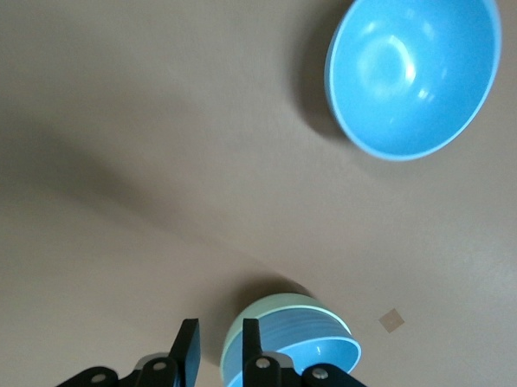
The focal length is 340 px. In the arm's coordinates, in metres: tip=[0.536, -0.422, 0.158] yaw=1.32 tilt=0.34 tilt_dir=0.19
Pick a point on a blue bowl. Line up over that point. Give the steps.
Blue bowl: at (305, 351)
Where the gripper would land: (204, 210)
Error right in the image ≈ 0.091 m
Error up in the image ≈ -0.143 m
Image right, in the arm's axes = (cos(yaw), sin(yaw)) = (cos(1.32), sin(1.32)) = (0.248, 0.969)
Image up, in the arm's axes = (-sin(yaw), cos(yaw)) = (-0.969, 0.248)
Move = error right · image right + error up · image up = 0.091 · (0.248, 0.969) + (-0.143) · (-0.969, 0.248) = (0.161, 0.053) m
Target = tip + move = (0.536, -0.422) + (0.161, 0.053) = (0.697, -0.369) m
Length of the move = √(0.161² + 0.053²) = 0.169 m
Lined up before moving (within 0.02 m)? 0.169 ≥ 0.02, so no
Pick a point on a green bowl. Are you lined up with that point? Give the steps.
Green bowl: at (279, 306)
Where the gripper would land: (204, 210)
Error right in the image ≈ 0.062 m
Error up in the image ≈ -0.079 m
Image right, in the arm's axes = (cos(yaw), sin(yaw)) = (cos(1.32), sin(1.32)) = (0.248, 0.969)
Image up, in the arm's axes = (-sin(yaw), cos(yaw)) = (-0.969, 0.248)
Move = error right · image right + error up · image up = 0.062 · (0.248, 0.969) + (-0.079) · (-0.969, 0.248) = (0.092, 0.040) m
Target = tip + move = (0.536, -0.422) + (0.092, 0.040) = (0.628, -0.382) m
Length of the move = √(0.092² + 0.040²) = 0.100 m
Lined up (within 0.02 m)? 0.100 ≥ 0.02, so no
